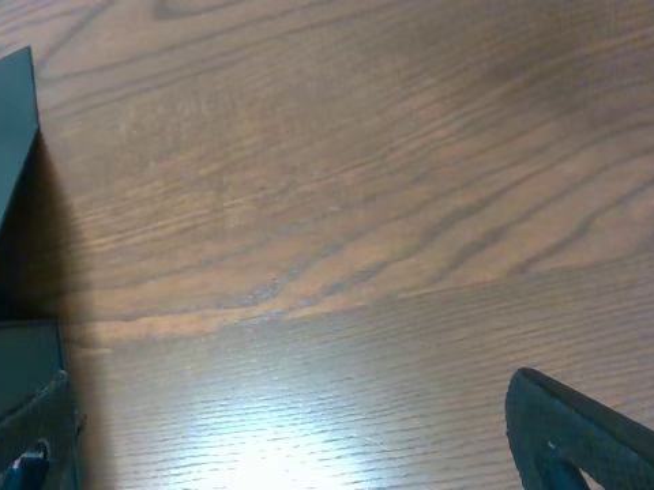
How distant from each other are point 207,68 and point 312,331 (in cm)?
20.8

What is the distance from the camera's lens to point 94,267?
330 millimetres

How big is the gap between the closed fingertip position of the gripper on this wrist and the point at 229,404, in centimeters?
22.4

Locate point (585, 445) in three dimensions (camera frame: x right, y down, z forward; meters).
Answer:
(0.039, 0.031, 0.072)

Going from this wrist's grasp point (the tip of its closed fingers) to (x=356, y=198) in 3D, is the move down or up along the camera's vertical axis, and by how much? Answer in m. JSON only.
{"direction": "up", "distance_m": 0.065}

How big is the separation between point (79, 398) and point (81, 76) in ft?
0.857

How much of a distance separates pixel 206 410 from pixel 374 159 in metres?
0.206

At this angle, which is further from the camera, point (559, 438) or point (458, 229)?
point (458, 229)

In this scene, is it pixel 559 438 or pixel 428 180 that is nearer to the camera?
pixel 559 438

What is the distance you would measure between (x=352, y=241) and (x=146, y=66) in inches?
8.52

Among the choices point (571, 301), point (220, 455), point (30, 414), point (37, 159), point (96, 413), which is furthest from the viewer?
point (37, 159)

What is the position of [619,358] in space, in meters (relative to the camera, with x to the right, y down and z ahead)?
(0.158, 0.062, 0.255)

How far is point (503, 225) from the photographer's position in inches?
10.74

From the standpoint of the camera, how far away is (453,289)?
0.904 ft

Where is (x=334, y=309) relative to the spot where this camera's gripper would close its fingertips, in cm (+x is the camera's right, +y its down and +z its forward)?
(1.3, 0.8, 19.5)

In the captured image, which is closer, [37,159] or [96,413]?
[96,413]

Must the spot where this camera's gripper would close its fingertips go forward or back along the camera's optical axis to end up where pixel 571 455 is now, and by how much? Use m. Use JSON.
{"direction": "back", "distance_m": 0.020}

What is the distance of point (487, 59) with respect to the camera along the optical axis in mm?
283

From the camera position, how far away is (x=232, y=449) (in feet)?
0.968

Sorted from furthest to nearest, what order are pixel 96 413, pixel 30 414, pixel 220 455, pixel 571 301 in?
pixel 96 413 > pixel 220 455 > pixel 571 301 > pixel 30 414

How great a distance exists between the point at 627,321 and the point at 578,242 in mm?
49

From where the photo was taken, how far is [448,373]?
272 millimetres

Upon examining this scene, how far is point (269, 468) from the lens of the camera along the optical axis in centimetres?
28.9

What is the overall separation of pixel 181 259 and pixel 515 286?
22.1 centimetres

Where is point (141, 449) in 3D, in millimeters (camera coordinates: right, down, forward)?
(-135, 149, 309)

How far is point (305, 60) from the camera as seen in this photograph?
1.011ft

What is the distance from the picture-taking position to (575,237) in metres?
0.264
